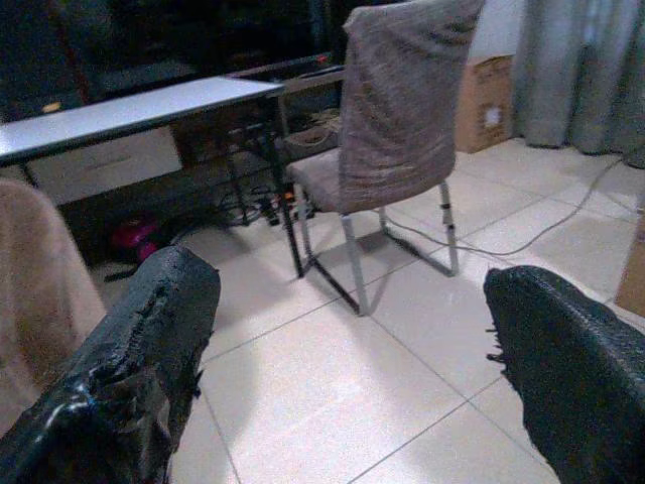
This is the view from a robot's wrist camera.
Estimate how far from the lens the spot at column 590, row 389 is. 6.6 cm
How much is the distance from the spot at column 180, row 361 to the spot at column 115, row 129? 109.8 cm
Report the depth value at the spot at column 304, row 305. 140.6 cm
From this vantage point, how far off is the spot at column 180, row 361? 7.4 cm
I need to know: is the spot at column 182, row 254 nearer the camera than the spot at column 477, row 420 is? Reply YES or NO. YES
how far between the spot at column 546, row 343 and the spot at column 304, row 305 134.9 cm
